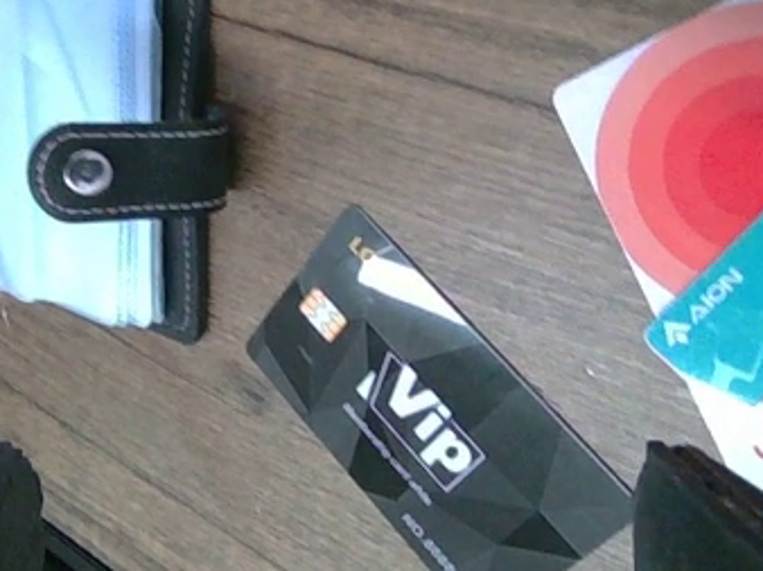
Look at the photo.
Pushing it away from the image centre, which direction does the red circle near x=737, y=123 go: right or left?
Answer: Right.
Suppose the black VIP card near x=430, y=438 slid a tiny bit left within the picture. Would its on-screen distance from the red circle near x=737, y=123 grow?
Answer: Yes.
